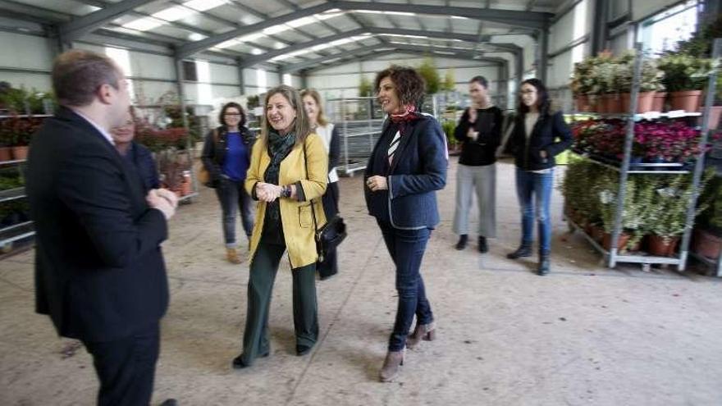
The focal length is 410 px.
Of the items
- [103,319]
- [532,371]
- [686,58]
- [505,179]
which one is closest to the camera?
[103,319]

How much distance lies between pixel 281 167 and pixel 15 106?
438 cm

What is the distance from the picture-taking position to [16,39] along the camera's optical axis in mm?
8922

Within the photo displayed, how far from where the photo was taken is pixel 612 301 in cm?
285

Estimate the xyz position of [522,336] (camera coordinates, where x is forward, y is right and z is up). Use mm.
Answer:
(2449, 969, -804)

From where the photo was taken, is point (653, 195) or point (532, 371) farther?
point (653, 195)

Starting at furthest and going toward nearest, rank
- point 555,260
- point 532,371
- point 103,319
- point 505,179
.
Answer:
point 505,179 → point 555,260 → point 532,371 → point 103,319

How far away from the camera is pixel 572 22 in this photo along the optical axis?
9375 millimetres

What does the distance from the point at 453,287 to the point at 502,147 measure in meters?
1.37

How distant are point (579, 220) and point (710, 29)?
6.12 ft

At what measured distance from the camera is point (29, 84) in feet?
30.7

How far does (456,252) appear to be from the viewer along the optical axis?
3.91 metres

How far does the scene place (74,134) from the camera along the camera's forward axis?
1080 mm

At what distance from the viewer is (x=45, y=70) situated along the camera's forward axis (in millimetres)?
9516

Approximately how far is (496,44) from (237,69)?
10.8 meters

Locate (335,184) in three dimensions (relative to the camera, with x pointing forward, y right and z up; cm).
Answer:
(346, -21, 16)

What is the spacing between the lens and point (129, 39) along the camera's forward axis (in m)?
11.7

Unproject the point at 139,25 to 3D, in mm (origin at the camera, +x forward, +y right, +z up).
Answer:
(11109, -6053, 4834)

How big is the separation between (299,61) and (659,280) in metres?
20.0

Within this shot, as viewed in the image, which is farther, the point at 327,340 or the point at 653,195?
the point at 653,195

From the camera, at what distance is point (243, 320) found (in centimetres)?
278

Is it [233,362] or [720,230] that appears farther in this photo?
[720,230]

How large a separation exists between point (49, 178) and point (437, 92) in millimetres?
10631
